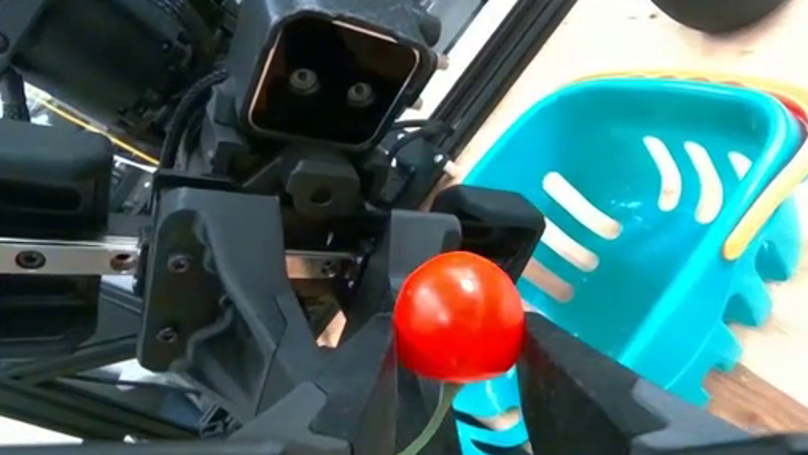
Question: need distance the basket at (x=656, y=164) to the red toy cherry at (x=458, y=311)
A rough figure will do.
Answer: about 27 cm

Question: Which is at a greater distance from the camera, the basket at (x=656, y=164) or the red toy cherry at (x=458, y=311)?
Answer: the basket

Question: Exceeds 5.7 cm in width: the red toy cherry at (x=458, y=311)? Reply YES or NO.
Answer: NO

